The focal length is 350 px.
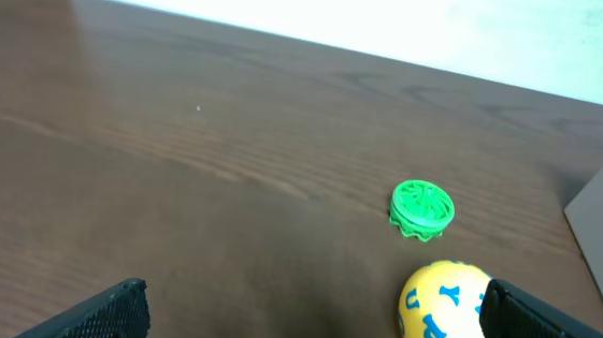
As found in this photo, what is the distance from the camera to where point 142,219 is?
27.1 cm

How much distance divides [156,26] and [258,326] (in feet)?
1.67

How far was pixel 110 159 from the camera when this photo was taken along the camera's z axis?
1.043 ft

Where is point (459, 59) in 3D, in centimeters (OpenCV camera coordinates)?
(24.7, -17.1, 54.1)

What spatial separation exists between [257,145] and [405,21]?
0.33m

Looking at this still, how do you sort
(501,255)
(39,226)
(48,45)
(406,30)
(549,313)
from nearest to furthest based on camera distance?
(549,313), (39,226), (501,255), (48,45), (406,30)

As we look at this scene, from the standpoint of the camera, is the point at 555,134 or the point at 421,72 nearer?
the point at 555,134

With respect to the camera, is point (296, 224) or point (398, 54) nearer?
point (296, 224)

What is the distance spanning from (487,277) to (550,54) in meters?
0.47

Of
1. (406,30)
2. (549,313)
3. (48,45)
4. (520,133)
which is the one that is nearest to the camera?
(549,313)

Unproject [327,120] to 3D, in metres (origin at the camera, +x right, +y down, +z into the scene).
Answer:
(0.030, -0.056, 0.406)

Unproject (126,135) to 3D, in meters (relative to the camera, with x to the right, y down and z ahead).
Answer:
(-0.171, -0.032, 0.345)

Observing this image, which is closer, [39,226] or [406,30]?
[39,226]

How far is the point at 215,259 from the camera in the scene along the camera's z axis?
0.25 metres

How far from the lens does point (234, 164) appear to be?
33.0 centimetres

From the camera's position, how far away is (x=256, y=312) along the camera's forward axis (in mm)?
225

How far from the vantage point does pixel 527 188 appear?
1.157 ft

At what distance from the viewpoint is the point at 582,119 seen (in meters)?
0.48

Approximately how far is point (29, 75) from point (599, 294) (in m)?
0.60

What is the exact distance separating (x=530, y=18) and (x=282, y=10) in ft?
1.20

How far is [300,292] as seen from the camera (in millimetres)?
240

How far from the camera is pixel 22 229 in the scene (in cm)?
25.3

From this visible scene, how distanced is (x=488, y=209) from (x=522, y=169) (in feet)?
0.32
